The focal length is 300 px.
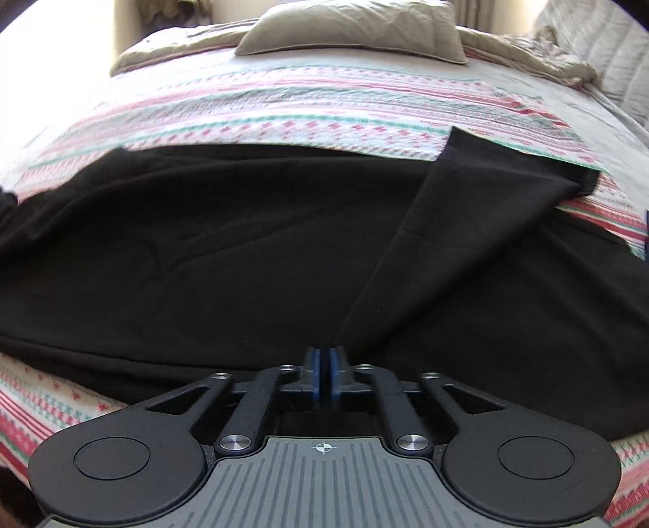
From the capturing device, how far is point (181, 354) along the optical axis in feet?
0.536

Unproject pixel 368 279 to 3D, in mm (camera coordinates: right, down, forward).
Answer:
(27, -2, 195)

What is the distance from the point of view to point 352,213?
23.1cm

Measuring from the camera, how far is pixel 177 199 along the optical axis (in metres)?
0.241

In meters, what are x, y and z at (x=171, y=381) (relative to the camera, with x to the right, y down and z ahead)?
(-0.088, 0.057, 0.152)

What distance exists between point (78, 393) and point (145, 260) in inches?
4.55

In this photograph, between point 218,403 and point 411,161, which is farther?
point 411,161

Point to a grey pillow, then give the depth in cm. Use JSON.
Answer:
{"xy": [349, 24], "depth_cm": 59.6}

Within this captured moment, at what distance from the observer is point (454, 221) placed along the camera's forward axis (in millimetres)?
223

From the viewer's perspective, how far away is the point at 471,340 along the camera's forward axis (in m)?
0.165

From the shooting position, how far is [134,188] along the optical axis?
0.242 metres

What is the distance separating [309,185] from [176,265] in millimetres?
126

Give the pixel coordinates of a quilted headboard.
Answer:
(608, 53)

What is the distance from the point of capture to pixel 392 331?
17.1 centimetres

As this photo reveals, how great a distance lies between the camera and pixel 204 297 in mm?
188

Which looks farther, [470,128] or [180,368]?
[470,128]

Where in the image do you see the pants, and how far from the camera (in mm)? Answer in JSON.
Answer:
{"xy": [222, 243], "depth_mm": 216}

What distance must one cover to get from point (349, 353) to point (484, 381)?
81 mm

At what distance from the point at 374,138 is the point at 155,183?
0.237 meters

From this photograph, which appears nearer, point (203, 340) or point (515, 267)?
point (203, 340)
